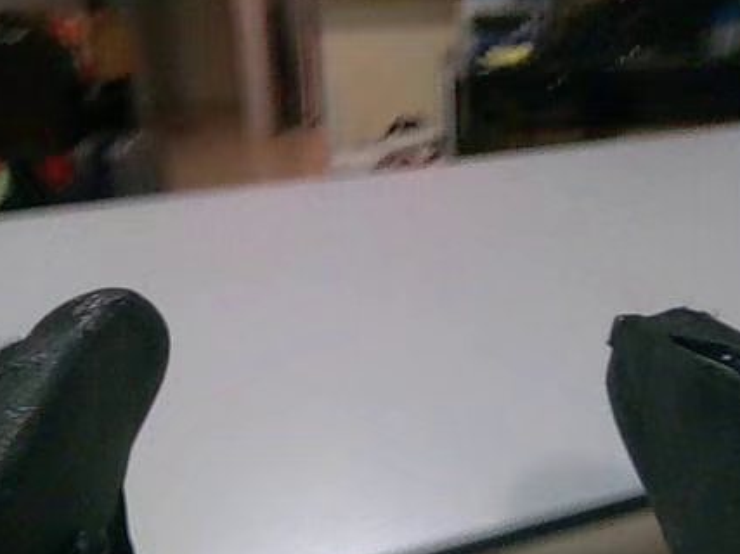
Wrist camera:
**What distance is pixel (675, 364) from the camera at? [inches]**
3.4 in

**I want to know how far pixel (127, 373) is from the camera. [inches]**
3.4 in

**Need depth of pixel (635, 402) from the camera. [inches]**
3.7 in

**please estimate depth for pixel (527, 504)
[inches]**
14.1 in

